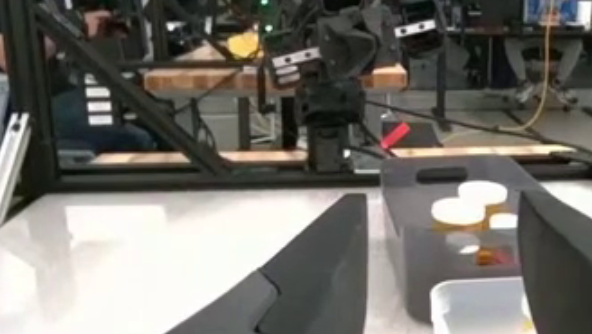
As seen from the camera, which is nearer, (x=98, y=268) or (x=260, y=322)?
(x=260, y=322)

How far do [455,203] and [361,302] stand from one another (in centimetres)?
42.5

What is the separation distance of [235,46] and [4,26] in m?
1.219

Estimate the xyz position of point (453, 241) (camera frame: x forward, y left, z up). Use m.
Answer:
(0.420, -0.114, -0.054)

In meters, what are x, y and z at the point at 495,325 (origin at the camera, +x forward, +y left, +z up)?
(0.442, -0.153, -0.122)

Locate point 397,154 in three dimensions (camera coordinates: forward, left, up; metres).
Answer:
(0.819, -0.144, 0.018)

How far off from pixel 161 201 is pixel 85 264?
167 mm

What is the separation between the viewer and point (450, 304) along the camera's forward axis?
0.434m

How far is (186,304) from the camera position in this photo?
514 mm

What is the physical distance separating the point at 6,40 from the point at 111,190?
0.693 feet

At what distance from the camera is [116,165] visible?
0.846m

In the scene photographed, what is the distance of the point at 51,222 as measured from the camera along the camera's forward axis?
0.713m

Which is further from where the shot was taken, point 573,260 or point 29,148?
point 29,148

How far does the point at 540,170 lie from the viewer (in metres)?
0.743

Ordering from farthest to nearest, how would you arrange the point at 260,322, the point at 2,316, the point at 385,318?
1. the point at 2,316
2. the point at 385,318
3. the point at 260,322

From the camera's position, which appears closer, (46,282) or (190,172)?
(46,282)

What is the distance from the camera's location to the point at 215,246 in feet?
2.040

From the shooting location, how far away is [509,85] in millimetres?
4025

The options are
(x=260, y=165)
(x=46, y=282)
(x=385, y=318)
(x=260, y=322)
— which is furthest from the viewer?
(x=260, y=165)

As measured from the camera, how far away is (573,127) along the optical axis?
3.968m

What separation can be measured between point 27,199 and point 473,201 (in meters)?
0.552

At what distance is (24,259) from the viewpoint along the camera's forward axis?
0.621 metres

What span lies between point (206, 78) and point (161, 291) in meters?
1.250
